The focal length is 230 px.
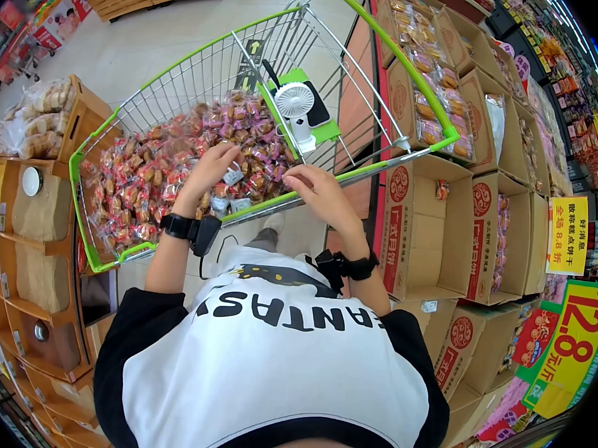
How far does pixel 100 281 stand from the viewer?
101.8cm

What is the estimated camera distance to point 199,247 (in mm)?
353

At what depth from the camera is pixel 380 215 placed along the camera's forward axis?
0.686 metres

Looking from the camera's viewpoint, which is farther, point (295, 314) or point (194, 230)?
point (194, 230)

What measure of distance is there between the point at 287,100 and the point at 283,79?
238mm

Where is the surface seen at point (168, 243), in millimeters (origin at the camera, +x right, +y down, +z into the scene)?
(-203, 32, 317)

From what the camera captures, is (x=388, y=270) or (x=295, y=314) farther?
(x=388, y=270)

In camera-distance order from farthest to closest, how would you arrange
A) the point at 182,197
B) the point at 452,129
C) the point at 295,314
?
the point at 452,129
the point at 182,197
the point at 295,314

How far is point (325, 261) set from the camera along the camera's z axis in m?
0.367

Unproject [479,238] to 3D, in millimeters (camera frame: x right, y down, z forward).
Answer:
(545, 50, 530)

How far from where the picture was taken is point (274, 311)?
0.704ft

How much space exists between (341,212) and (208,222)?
0.207 meters

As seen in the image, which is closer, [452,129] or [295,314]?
[295,314]

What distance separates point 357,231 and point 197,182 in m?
0.259

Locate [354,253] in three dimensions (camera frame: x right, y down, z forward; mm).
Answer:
(86, 45, 343)

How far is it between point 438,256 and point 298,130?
2.053 ft

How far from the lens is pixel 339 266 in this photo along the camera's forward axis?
369mm

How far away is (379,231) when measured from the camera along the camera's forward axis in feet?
2.242

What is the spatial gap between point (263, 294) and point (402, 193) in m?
0.507

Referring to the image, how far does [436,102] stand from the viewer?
398 mm

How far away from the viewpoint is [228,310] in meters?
0.203

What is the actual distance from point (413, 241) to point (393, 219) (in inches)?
5.45

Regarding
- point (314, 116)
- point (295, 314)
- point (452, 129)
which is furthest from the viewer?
point (314, 116)
